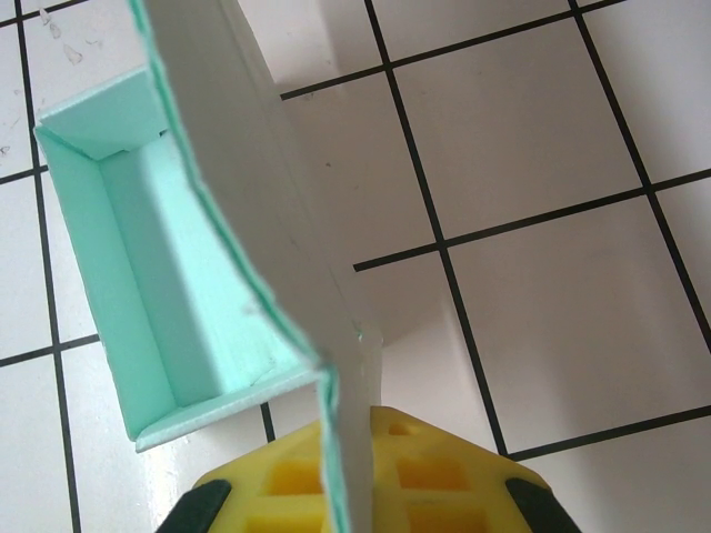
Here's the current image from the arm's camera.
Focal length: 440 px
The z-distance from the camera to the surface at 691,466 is 183 millimeters.
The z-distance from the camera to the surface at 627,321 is 195 millimeters.
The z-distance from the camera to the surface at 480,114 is 219 millimeters.
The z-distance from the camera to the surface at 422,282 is 208 millimeters.
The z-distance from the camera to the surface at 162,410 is 198 millimeters.
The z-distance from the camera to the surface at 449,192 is 214 millimeters.
